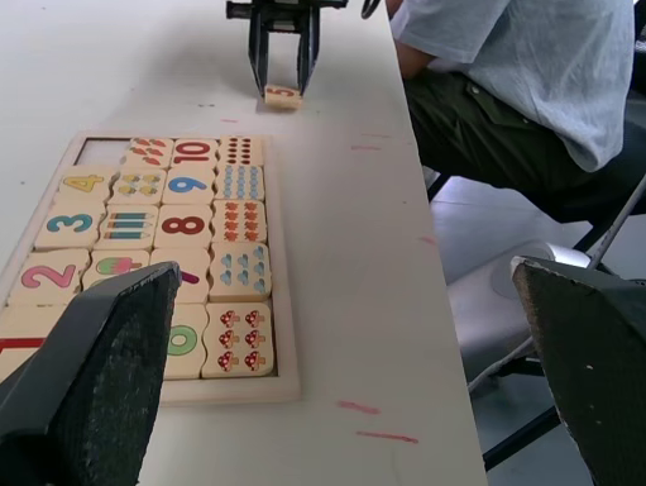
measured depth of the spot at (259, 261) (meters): 0.240
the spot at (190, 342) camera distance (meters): 0.200
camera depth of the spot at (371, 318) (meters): 0.229
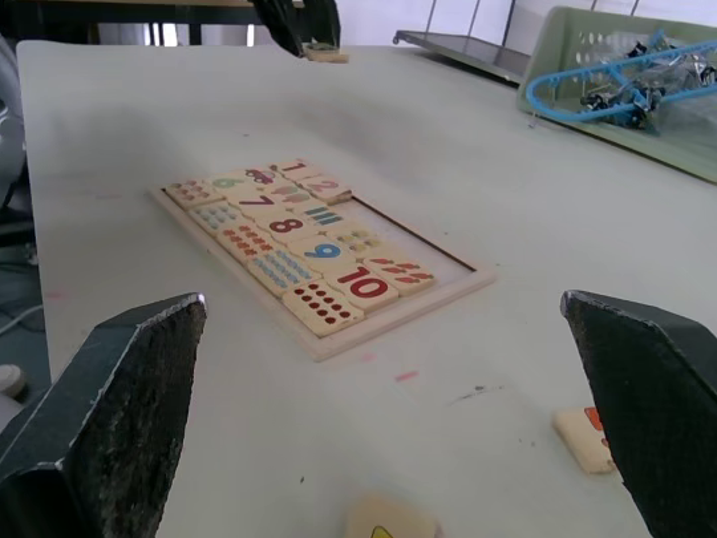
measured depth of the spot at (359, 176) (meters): 0.403
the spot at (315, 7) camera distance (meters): 0.339
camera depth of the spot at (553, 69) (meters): 0.610
